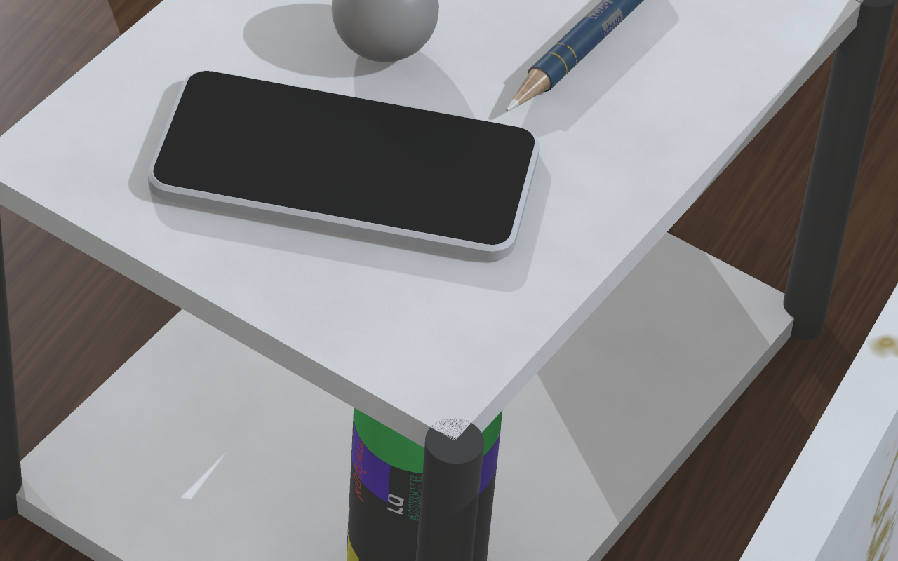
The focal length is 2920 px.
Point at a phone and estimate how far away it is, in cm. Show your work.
Location: (346, 165)
Opposite edges: (164, 130), (527, 198)
Span in pixels = sqrt((527 - 164)^2 + (198 - 130)^2) = 369 px
Real span: about 14.3 cm
Distance = focal length * real span / span in pixels = 2920 * 14.3 / 369 = 113.2 cm
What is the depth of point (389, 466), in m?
1.149
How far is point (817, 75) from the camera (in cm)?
149.1
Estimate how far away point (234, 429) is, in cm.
129.3
